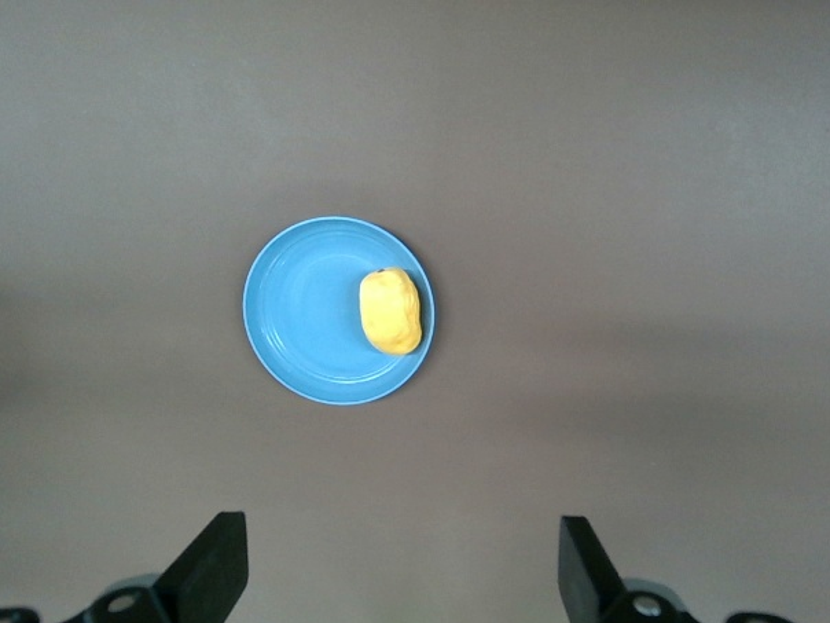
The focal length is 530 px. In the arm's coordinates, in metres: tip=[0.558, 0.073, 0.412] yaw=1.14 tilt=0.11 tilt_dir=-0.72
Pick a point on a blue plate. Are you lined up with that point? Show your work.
Blue plate: pixel (307, 337)
Where the gripper would land: (441, 304)
Offset right in the image ~ -0.145 m
Offset up in the image ~ -0.035 m
Image right, in the arm's axes = (cos(yaw), sin(yaw)) = (cos(1.14), sin(1.14)) = (0.418, 0.909)
Image up, in the arm's axes = (-sin(yaw), cos(yaw)) = (-0.909, 0.418)
Move = offset right * image right + offset up * image up = -0.145 * (0.418, 0.909) + (-0.035) * (-0.909, 0.418) = (-0.029, -0.146) m
Goal = tip + move = (0.558, 0.073) + (-0.029, -0.146) = (0.529, -0.073) m
Distance to move = sqrt((-0.029)**2 + (-0.146)**2) = 0.149 m
Lined up (within 0.02 m)? 0.149 >= 0.02, so no
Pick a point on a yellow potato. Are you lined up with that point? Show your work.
Yellow potato: pixel (389, 294)
Where the gripper would land: (441, 304)
Offset right in the image ~ -0.049 m
Offset up in the image ~ 0.017 m
Image right, in the arm's axes = (cos(yaw), sin(yaw)) = (cos(1.14), sin(1.14)) = (0.418, 0.909)
Image up, in the arm's axes = (-sin(yaw), cos(yaw)) = (-0.909, 0.418)
Move = offset right * image right + offset up * image up = -0.049 * (0.418, 0.909) + 0.017 * (-0.909, 0.418) = (-0.036, -0.037) m
Goal = tip + move = (0.558, 0.073) + (-0.036, -0.037) = (0.522, 0.036) m
Distance to move = sqrt((-0.036)**2 + (-0.037)**2) = 0.052 m
Lined up (within 0.02 m)? 0.052 >= 0.02, so no
